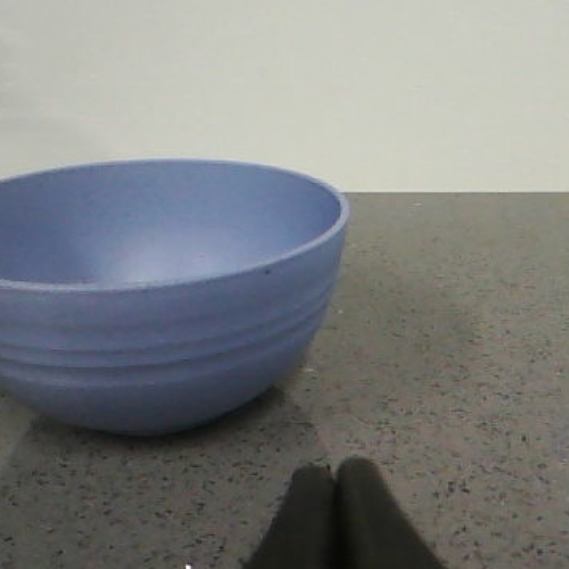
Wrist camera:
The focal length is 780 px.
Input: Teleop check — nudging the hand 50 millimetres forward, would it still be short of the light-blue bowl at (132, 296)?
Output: Yes.
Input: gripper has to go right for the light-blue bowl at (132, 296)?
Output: No.
